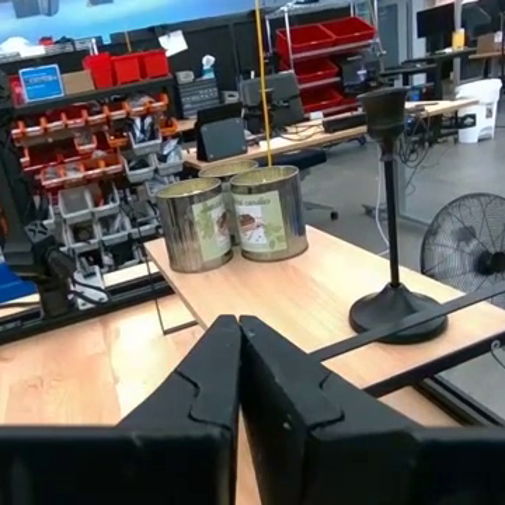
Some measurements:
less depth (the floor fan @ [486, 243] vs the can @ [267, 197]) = can
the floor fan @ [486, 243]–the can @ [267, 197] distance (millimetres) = 1700
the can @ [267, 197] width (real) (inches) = 2.9
